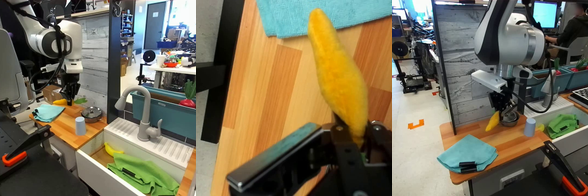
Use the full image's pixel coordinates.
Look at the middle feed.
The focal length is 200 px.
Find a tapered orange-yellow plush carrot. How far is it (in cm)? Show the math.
Pixel: (341, 81)
Opposite edges: (319, 86), (359, 69)
Span in pixels = √((359 − 319)² + (86 − 69)²) = 43 px
Actual span ≈ 3.2 cm
Distance = focal length × actual span / span in pixels = 200 × 3.2 / 43 = 14.9 cm
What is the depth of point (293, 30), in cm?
21.5
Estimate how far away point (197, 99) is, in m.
0.846
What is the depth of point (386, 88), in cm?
24.3
